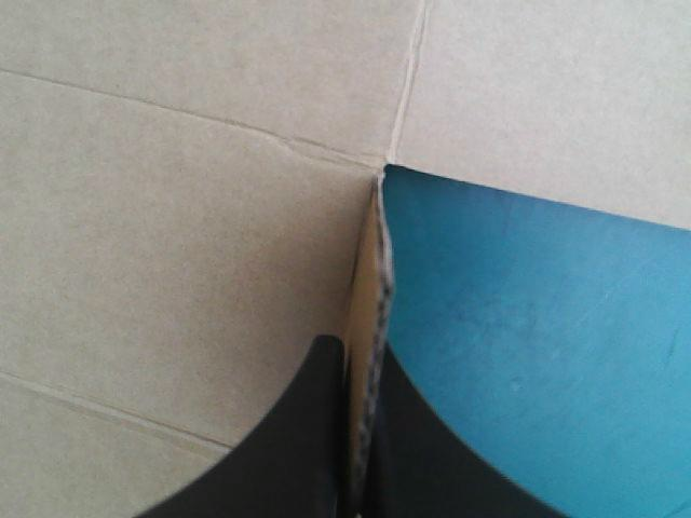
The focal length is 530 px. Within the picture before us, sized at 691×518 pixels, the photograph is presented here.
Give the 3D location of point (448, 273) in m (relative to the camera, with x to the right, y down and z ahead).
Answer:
(0.033, 0.012, 0.166)

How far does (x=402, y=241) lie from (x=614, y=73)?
0.074 metres

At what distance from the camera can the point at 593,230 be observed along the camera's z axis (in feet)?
0.517

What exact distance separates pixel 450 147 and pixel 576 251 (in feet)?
0.160

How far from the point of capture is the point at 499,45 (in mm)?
148

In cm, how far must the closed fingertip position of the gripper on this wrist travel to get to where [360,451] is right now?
4.2

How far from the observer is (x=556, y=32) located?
0.478ft

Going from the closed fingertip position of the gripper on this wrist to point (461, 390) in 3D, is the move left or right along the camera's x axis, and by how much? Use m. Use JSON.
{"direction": "right", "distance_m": 0.037}

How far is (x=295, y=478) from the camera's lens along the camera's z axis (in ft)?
0.221

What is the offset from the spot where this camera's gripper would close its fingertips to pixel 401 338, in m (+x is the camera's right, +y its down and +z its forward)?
(0.017, 0.002, 0.051)

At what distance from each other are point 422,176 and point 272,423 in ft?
0.317

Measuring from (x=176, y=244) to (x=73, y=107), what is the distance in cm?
5.3

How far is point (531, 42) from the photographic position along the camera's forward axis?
147 millimetres

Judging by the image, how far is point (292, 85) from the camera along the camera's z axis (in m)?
0.158

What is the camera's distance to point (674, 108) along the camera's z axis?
5.77 inches

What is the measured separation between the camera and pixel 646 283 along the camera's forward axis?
15.9cm

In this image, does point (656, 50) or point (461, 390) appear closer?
point (656, 50)

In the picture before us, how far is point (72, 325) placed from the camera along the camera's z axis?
0.183 meters

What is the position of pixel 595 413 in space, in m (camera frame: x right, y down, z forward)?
(0.080, 0.057, 0.171)

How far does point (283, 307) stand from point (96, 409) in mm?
79

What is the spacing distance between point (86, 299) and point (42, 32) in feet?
0.280

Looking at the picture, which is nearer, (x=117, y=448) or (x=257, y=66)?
(x=257, y=66)

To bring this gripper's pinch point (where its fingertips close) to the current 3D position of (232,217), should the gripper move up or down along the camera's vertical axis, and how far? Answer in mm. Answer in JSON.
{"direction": "up", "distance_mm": 37}

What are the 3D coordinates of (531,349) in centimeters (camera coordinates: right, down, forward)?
(5.9, 3.6, 16.9)

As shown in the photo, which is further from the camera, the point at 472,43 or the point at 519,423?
the point at 519,423
